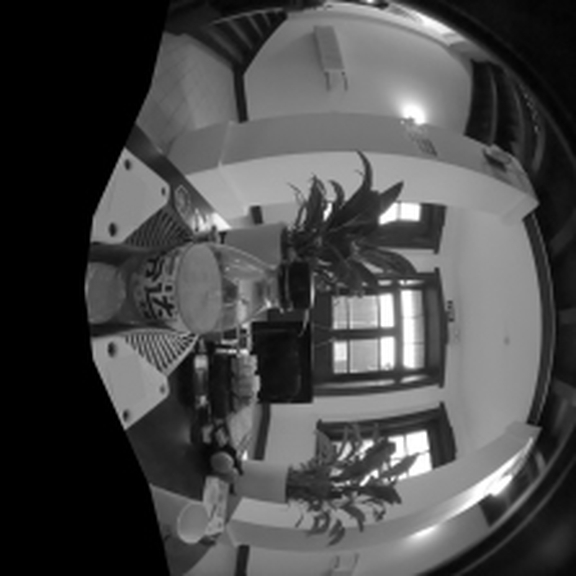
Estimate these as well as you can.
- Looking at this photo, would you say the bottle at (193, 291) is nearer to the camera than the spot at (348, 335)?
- Yep
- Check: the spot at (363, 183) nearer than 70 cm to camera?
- Yep
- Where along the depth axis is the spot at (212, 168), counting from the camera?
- 113.8 cm
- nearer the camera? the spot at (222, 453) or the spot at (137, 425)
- The spot at (137, 425)
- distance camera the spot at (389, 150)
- 100.1 cm
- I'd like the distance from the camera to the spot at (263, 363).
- 98.3 cm
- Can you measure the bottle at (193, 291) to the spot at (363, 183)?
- 56.8 cm
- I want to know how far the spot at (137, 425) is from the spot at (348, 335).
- 374.9 cm
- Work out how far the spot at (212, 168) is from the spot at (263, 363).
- 112.2 cm
